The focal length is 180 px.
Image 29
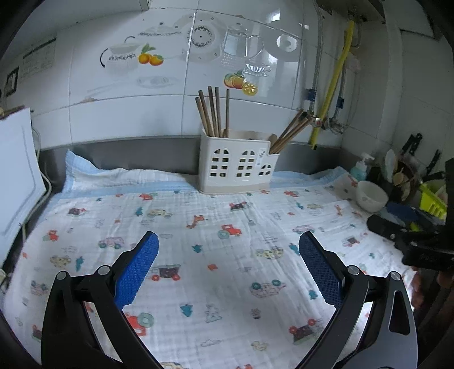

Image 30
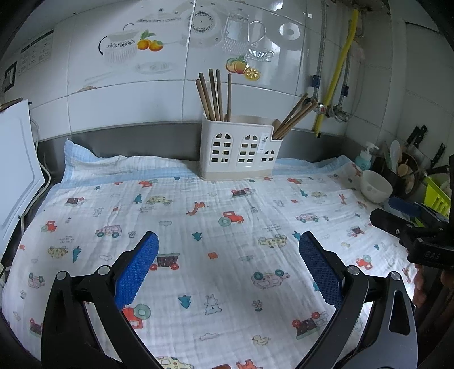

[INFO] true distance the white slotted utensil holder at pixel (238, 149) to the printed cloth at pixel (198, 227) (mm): 188
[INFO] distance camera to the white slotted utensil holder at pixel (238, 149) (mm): 376
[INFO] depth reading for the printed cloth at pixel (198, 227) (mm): 282
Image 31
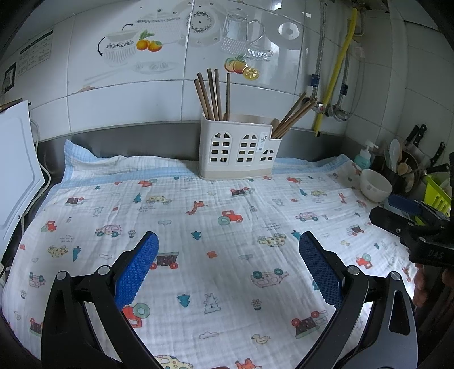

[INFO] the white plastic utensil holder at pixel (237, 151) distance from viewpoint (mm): 382
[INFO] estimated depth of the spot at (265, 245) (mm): 264
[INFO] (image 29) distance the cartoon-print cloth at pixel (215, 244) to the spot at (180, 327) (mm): 154
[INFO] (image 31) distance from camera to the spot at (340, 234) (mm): 293
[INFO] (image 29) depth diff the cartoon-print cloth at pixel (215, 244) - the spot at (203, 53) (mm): -60
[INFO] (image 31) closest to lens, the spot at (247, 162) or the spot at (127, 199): spot at (127, 199)
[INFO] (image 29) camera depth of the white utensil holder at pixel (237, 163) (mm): 392
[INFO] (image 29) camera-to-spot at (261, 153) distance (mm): 395
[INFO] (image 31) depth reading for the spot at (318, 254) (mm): 76
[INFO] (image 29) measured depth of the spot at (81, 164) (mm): 322
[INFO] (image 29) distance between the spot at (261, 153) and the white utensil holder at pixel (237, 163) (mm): 62
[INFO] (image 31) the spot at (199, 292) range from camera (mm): 186
